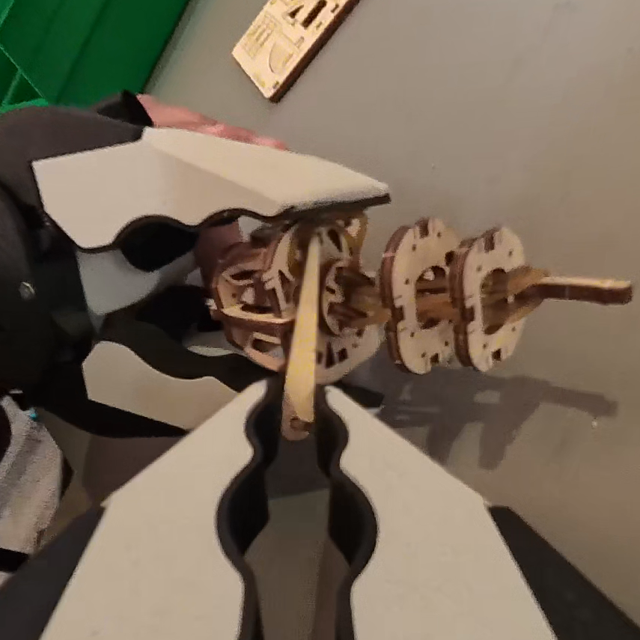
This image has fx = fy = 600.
Taking depth into account, the thin wooden strip at (302, 333) and the surface at (490, 620) are 3.7 in apart.
The range from the camera to the surface at (506, 348) is 5.7 in.
Checking the thin wooden strip at (302, 333) against the surface at (490, 620), the farther from the camera turns out to be the thin wooden strip at (302, 333).
The camera is separated from the surface at (87, 227) by 7.2 in.
The z-distance from the camera to the surface at (624, 138) is 7.7 in.
The distance separating the surface at (506, 348) and the surface at (624, 138) is roughly 3.6 in.
